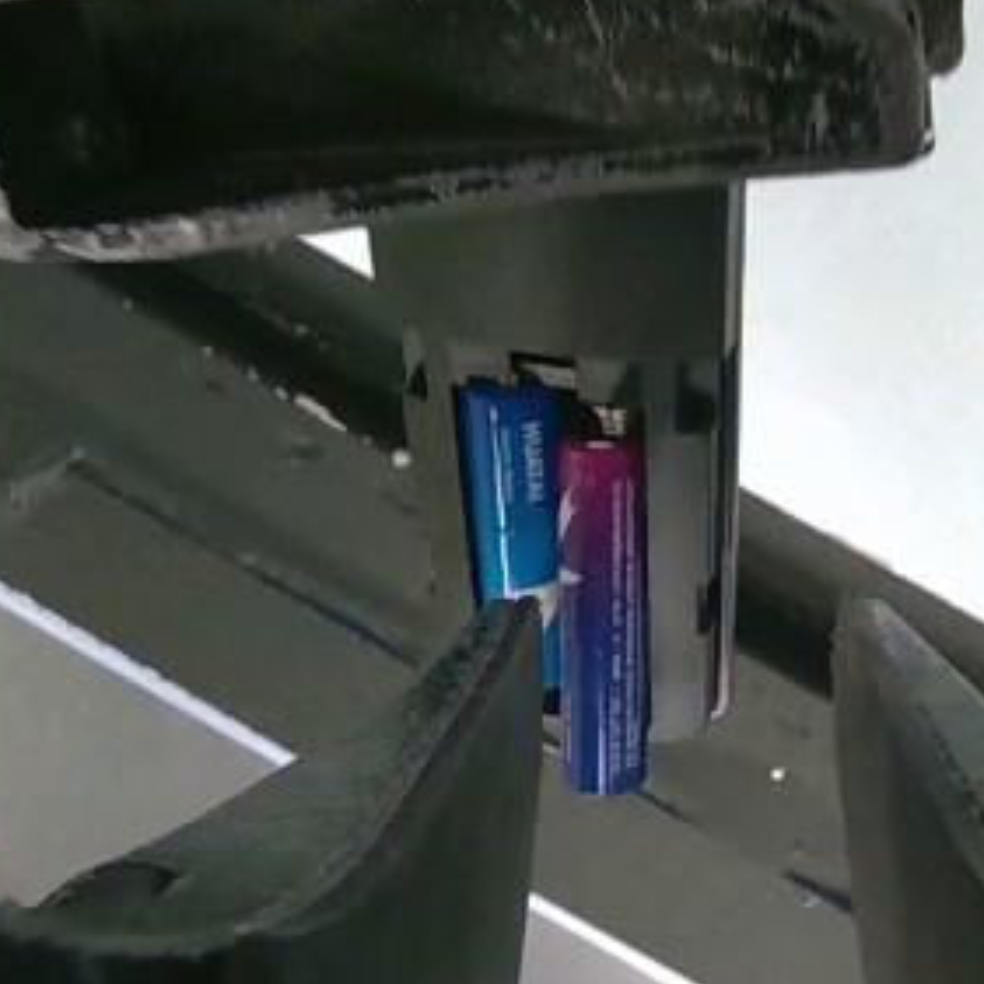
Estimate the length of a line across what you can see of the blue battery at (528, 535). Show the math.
Actual size: about 1.0 cm
Opposite edges: (472, 535), (560, 536)
Size in the image = sqrt((560 - 472)^2 + (536 - 535)^2) = 88 px
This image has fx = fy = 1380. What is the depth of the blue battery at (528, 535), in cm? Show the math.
Distance = focal length * actual size / size in the image = 1380 * 1.0 / 88 = 15.7 cm
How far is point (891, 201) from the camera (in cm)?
28.8
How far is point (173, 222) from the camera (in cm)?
11.8
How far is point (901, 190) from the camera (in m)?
0.286
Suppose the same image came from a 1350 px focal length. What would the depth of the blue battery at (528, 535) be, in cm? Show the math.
Distance = focal length * actual size / size in the image = 1350 * 1.0 / 88 = 15.3 cm
